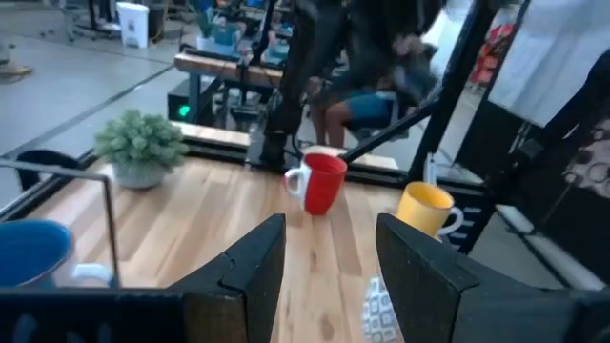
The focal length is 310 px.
Q: What distance lies between the blue mug at pixel (55, 272) and the tips of the gripper?
A: From the fingertips, the distance to the blue mug at pixel (55, 272) comes to 262 millimeters.
